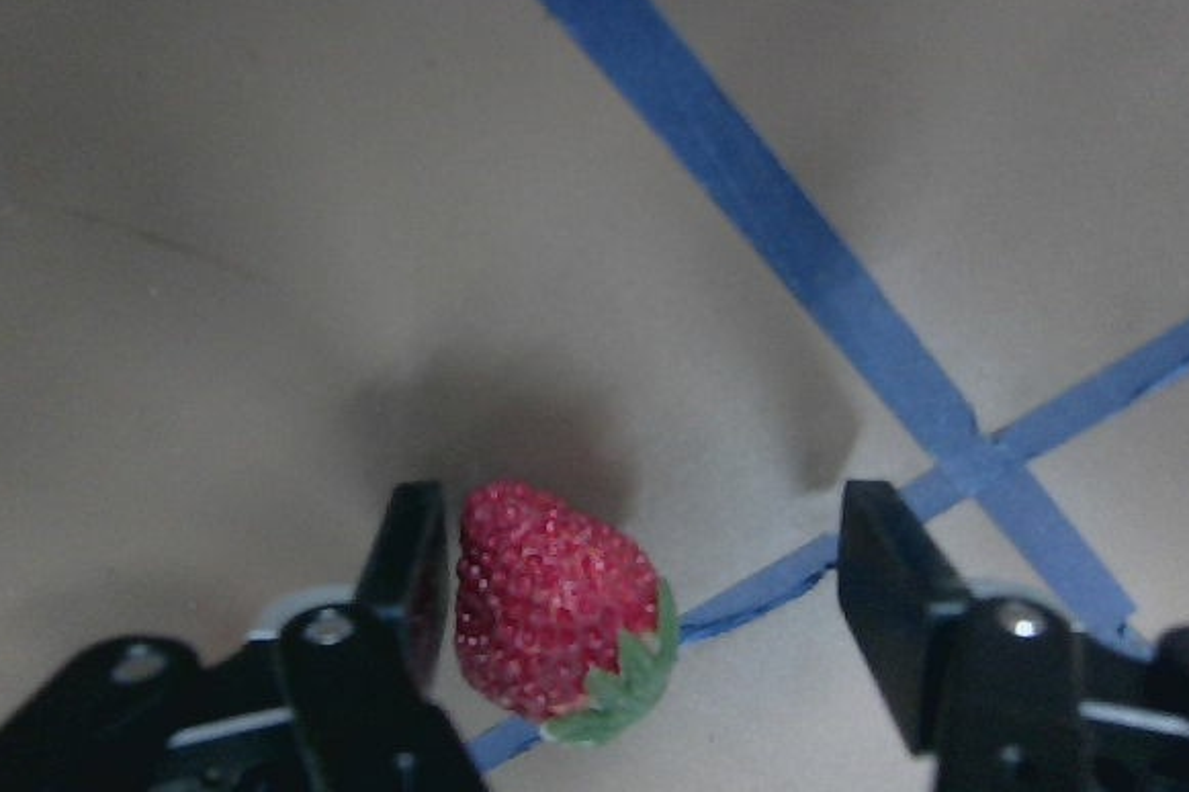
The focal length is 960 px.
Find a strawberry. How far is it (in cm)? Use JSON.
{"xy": [567, 633], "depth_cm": 13.0}
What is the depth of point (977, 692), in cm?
9.0
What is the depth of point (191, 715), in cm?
10.1
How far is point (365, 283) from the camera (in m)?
0.129
